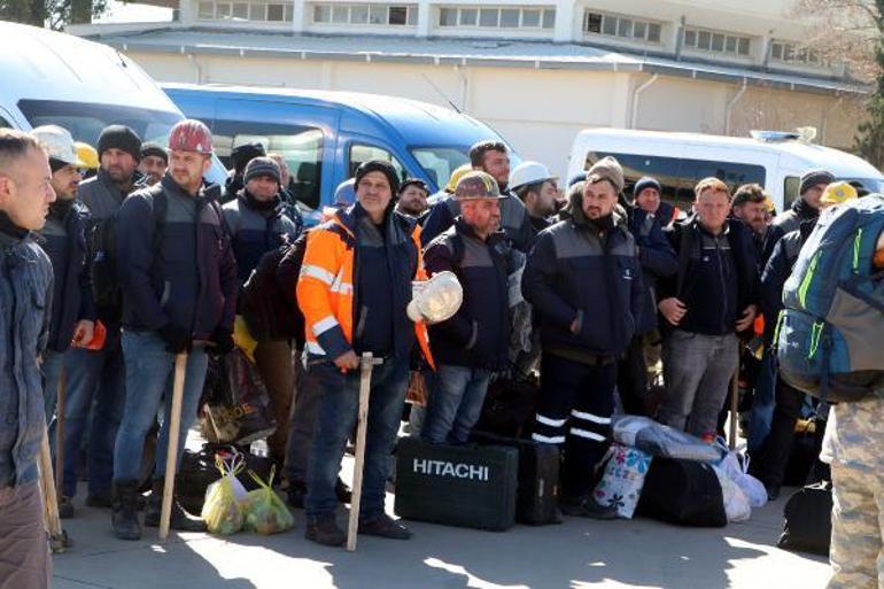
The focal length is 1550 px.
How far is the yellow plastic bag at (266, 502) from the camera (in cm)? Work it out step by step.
Opposite edges: (270, 470), (270, 534)
Physical span ≈ 34.0 cm
Apparent span = 534 - 470 = 64 px
Distance from the camera = focal length × physical span / apparent span = 1550 × 34.0 / 64 = 823.4 cm
